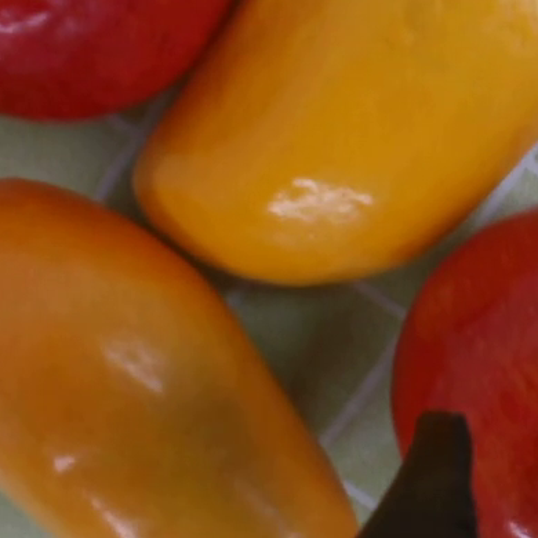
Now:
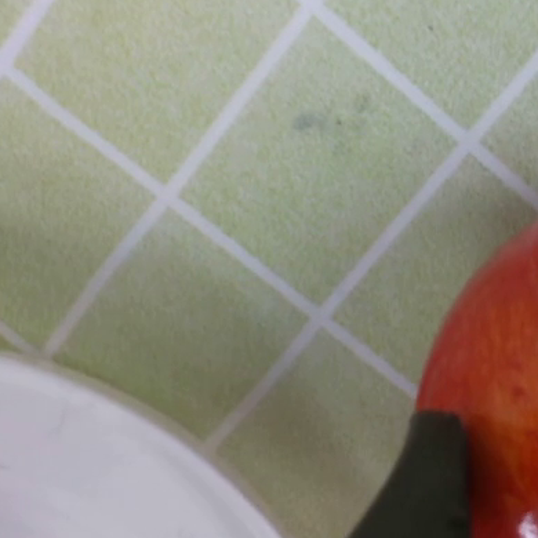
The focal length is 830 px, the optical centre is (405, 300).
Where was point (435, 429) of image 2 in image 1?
on the gripper
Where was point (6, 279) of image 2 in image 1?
out of view
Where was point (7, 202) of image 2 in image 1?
out of view
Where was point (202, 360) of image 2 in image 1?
out of view
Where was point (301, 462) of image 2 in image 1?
out of view
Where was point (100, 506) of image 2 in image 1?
out of view
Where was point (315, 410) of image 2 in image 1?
out of view
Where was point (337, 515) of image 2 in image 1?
out of view
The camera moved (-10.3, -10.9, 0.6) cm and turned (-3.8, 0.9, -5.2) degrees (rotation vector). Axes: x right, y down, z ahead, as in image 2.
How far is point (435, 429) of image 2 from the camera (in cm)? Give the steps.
Match in image 1: it moves with the camera, so can't triangulate
Depth ≈ 10.2 cm
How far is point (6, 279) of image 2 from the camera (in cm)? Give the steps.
Match in image 1: out of view, so can't triangulate
Depth ≈ 18.3 cm
